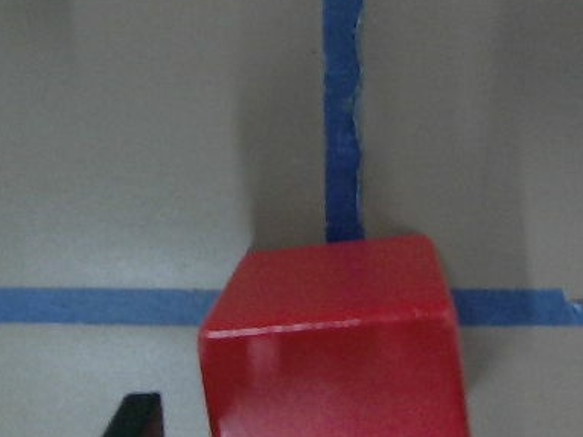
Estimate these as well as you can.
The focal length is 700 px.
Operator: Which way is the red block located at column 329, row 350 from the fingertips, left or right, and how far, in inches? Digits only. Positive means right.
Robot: -0.4
